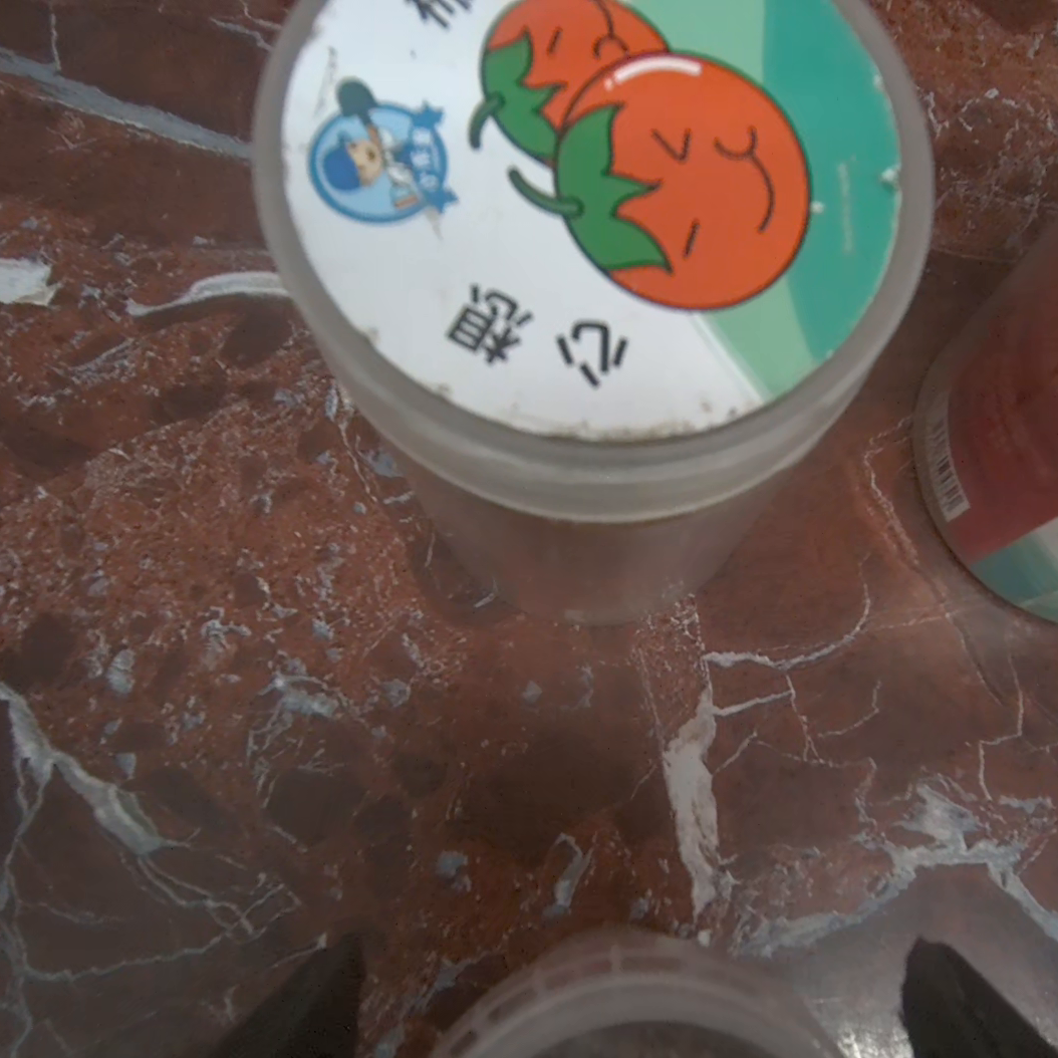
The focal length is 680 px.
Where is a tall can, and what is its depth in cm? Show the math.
Location: (594, 211)
Opposite edges: (302, 311), (902, 311)
Size in pixels = 902 - 302 = 600 px
Real size ≈ 7.0 cm
Distance = focal length × real size / size in pixels = 680 × 7.0 / 600 = 7.9 cm
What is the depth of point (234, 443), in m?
0.160
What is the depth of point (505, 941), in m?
0.142
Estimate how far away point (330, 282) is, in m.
0.075
